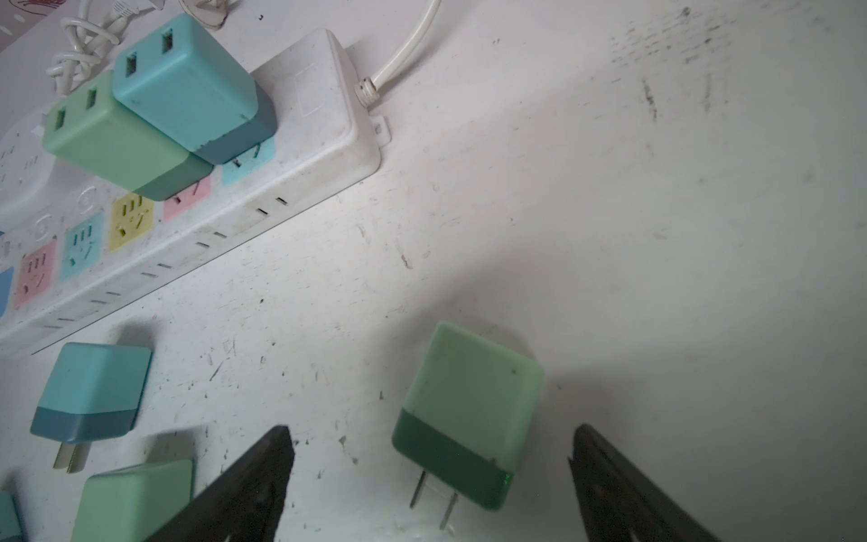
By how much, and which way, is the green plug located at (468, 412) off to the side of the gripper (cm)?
right by 1.3 cm
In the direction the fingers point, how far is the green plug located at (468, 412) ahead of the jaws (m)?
0.007 m
